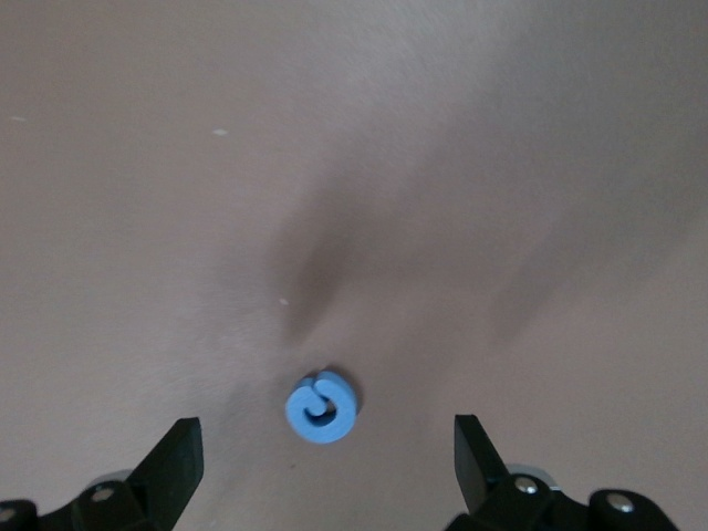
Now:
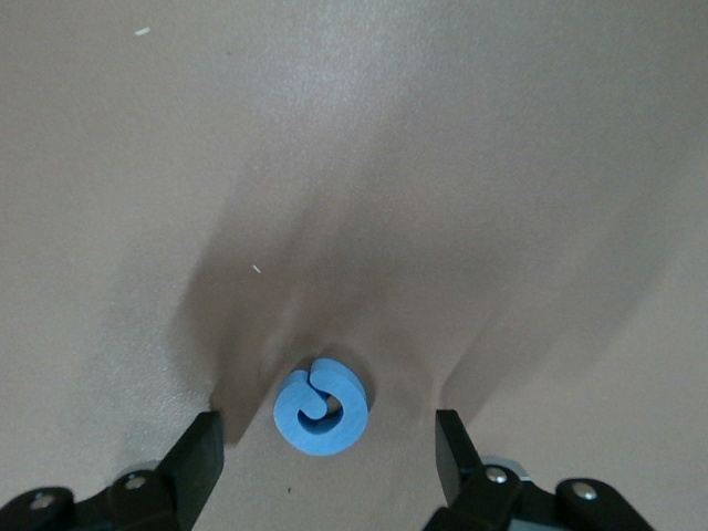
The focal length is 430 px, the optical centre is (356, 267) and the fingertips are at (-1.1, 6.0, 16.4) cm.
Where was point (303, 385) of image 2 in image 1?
[309, 389]
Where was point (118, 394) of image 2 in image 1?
[178, 380]
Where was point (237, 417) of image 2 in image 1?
[258, 407]
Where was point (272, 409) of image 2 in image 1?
[285, 404]
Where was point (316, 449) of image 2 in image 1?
[315, 438]
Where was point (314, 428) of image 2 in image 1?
[315, 422]
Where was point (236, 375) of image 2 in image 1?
[261, 375]
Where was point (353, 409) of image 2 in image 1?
[344, 411]
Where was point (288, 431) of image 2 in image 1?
[295, 422]
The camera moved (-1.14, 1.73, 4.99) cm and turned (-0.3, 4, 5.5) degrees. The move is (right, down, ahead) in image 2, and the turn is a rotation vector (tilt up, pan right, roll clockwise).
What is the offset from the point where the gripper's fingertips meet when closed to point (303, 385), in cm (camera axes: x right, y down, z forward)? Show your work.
Match in image 1: (309, 389)
Lens distortion: small, but there's too little parallax to triangulate reliably
Depth by eye: about 14.3 cm
Right of the camera = (x - centre x) * depth / focal length = (303 - 356) * 14.3 / 430 = -1.8 cm
Down from the camera = (y - centre y) * depth / focal length = (385 - 267) * 14.3 / 430 = 3.9 cm
From the fingertips = (right, down, depth) - fingertips = (-1.8, 3.9, 14.3) - (-1.1, 6.0, 16.4) = (-0.7, -2.1, -2.1) cm
Between the fingers? no
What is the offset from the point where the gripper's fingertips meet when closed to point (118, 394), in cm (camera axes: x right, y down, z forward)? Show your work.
Match in image 1: (178, 380)
Lens distortion: small
With the camera's turn undone = (178, 380) rotated by (0.3, -4, -5.5) degrees = (154, 400)
Disparity in x = 154 - 118 = 36 px
Pixels from centre = 154 - 356 = -202 px
Depth = (focal length * move right - pixels from centre * move ahead) / disparity = (430 * (-1.14) - (-202) * 4.99) / 36 = (-490.2 - (-1007.98)) / 36 = 517.78 / 36 = 14.4 cm
Right of the camera = (x - centre x) * depth / focal length = (118 - 356) * 14.4 / 430 = -8.0 cm
Down from the camera = (y - centre y) * depth / focal length = (394 - 267) * 14.4 / 430 = 4.3 cm
From the fingertips = (right, down, depth) - fingertips = (-8.0, 4.3, 14.4) - (-1.1, 6.0, 16.4) = (-6.9, -1.7, -2.0) cm
Between the fingers? no
